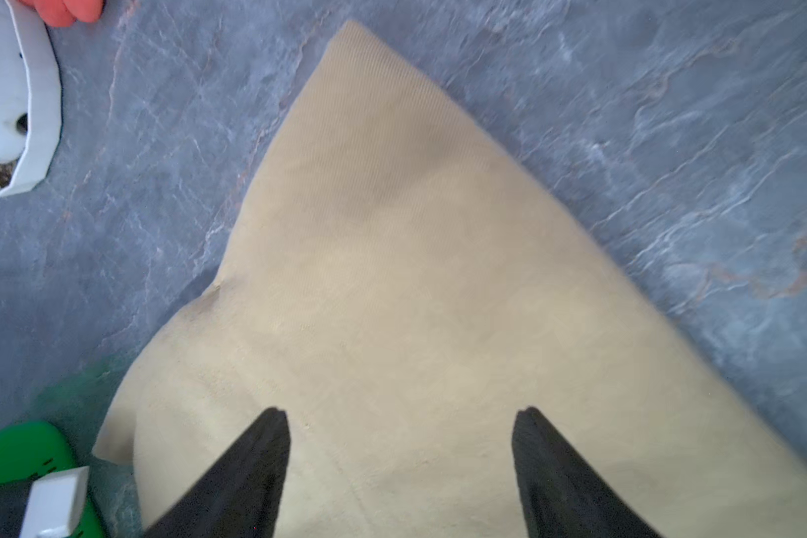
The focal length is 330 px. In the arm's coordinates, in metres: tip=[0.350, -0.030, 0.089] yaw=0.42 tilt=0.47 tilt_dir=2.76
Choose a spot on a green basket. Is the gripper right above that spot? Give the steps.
Green basket: at (26, 451)
Spot straight below the gripper: (442, 340)
Error right in the picture ≈ -0.349 m
Error up in the picture ≈ -0.136 m
Picture right, in the arm's axes = (cos(yaw), sin(yaw)) = (cos(0.42), sin(0.42)) = (0.913, 0.408)
Picture up, in the arm's axes = (-sin(yaw), cos(yaw)) = (-0.408, 0.913)
Move = error right × picture right + error up × picture up = -0.349 × (0.913, 0.408) + (-0.136) × (-0.408, 0.913) = (-0.263, -0.267) m
New position = tip + move = (0.350, -0.030) + (-0.263, -0.267) = (0.087, -0.297) m
Distance to move = √((-0.263)² + (-0.267)²) = 0.375 m
Lined up (within 0.02 m)? 0.375 ≥ 0.02, so no
